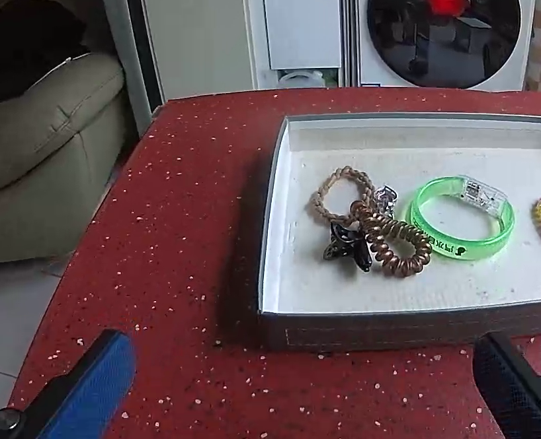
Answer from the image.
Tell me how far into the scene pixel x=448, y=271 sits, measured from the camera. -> 23.6 cm
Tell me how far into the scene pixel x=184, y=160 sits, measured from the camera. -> 38.7 cm
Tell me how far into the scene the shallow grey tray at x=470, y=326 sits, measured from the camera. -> 18.5 cm
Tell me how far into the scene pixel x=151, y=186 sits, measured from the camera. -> 36.1 cm
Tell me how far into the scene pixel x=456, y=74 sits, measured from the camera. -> 115.6 cm
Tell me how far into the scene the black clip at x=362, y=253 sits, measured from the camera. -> 24.1 cm
